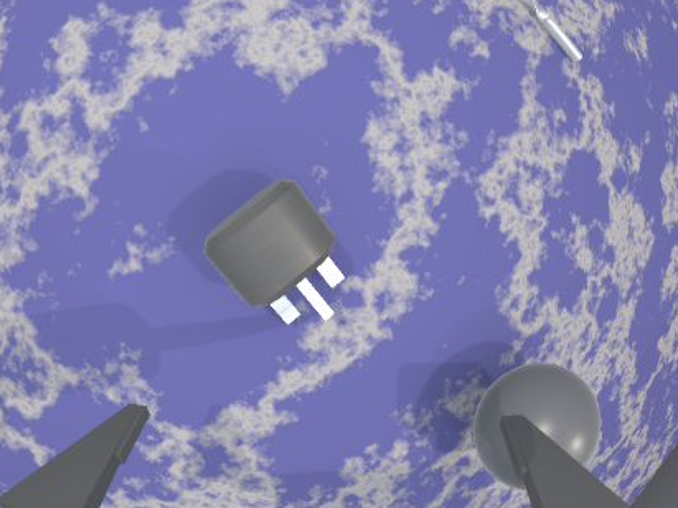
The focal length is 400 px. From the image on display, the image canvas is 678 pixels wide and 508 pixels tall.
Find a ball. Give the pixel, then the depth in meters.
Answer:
[545,406], 0.150 meters

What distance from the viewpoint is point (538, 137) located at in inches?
7.18

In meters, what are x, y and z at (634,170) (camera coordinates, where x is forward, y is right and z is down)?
(0.212, 0.194, -0.055)

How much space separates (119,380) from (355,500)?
136mm

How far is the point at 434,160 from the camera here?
16.7 centimetres

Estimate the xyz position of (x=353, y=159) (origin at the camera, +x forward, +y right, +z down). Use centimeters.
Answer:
(15.6, 0.6, -3.7)

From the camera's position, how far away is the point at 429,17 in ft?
0.507

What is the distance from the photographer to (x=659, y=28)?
0.676ft

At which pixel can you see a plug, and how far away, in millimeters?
(274,249), 120 millimeters

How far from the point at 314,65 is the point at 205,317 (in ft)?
0.350

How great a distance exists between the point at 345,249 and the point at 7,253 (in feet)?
0.455

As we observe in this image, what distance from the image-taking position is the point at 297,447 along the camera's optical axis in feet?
0.565

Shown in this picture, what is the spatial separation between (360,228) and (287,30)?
0.085 meters

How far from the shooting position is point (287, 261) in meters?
0.122

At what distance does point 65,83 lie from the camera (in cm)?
11.8

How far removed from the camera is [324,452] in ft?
0.580
